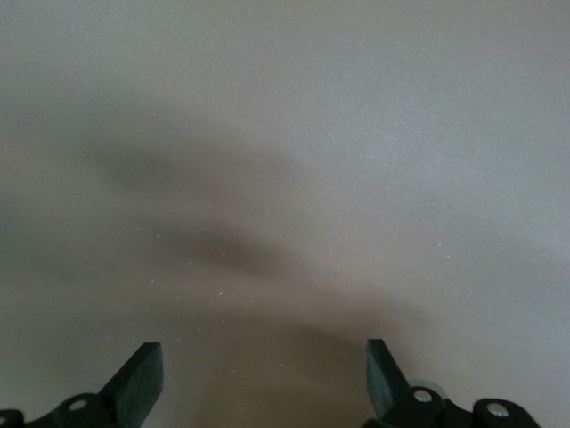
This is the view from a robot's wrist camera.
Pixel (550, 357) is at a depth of 10.9in.
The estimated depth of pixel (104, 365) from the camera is 10.9in.
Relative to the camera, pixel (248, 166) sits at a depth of 9.5in.
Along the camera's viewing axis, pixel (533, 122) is 9.3in out.
